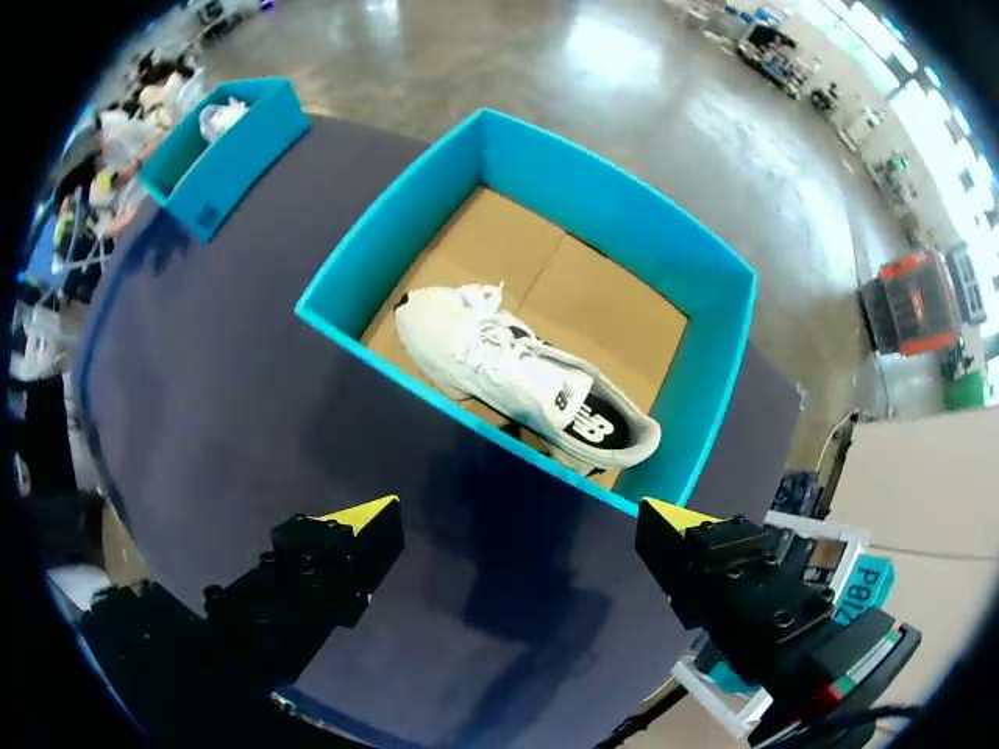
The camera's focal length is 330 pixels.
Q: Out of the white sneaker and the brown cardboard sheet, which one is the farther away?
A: The brown cardboard sheet is more distant.
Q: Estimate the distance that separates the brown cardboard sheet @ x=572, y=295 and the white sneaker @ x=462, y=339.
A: Just about 17.2 cm.
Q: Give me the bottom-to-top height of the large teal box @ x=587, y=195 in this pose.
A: Its top is 13.3 cm up.
